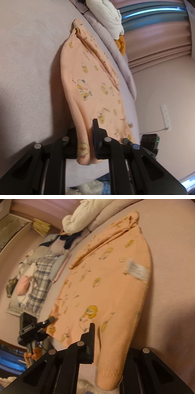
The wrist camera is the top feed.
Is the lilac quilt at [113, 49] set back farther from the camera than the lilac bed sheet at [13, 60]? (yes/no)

yes

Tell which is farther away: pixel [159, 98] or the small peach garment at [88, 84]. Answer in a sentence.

Comparing how far pixel [159, 98] and the small peach garment at [88, 84] are from the camera, the farther is pixel [159, 98].

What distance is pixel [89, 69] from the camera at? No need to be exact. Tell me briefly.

The z-distance from the camera to pixel [89, 69] is 21 centimeters.

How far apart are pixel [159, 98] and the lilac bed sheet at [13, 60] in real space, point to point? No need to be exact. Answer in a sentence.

distance from pixel [159, 98] to the lilac bed sheet at [13, 60] is roughly 149 centimeters

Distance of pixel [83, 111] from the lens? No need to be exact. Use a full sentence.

The distance between the camera and pixel [83, 111] comes out to 11 centimeters.

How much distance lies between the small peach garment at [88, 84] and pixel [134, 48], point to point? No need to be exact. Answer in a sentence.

The actual distance between the small peach garment at [88, 84] and pixel [134, 48] is close to 142 centimeters.

